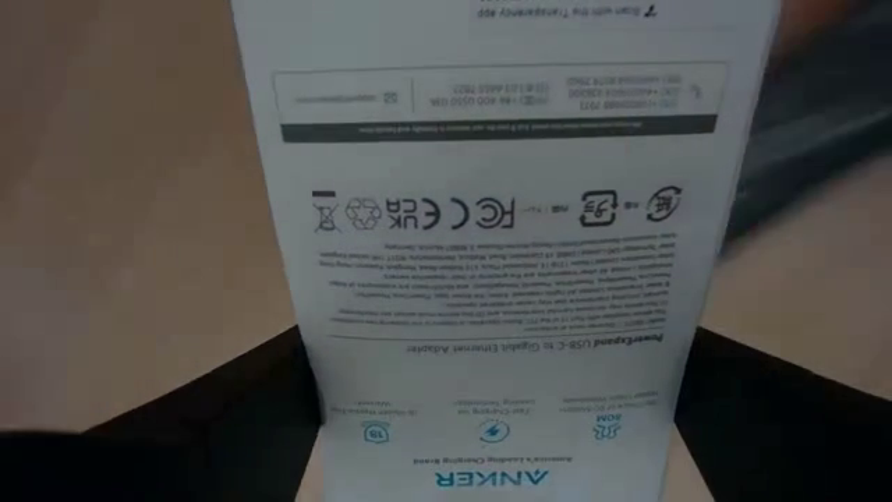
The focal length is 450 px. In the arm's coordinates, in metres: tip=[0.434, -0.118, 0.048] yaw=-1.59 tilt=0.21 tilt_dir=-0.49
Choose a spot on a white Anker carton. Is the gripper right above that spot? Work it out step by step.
White Anker carton: at (503, 251)
Spot straight below the gripper: (491, 335)
Gap right in the image ≈ -0.004 m
Gap up in the image ≈ 0.025 m
Image right, in the arm's axes = (cos(yaw), sin(yaw)) = (cos(-1.59), sin(-1.59)) = (-0.019, -1.000)
Image up, in the arm's axes = (-sin(yaw), cos(yaw)) = (1.000, -0.019)
Move = gap right × image right + gap up × image up = -0.004 × (-0.019, -1.000) + 0.025 × (1.000, -0.019) = (0.025, 0.004) m
Target = tip + move = (0.434, -0.118) + (0.025, 0.004) = (0.459, -0.114) m
Length of the move = √(0.025² + 0.004²) = 0.025 m
Lined up (within 0.02 m)? 0.025 ≥ 0.02, so no
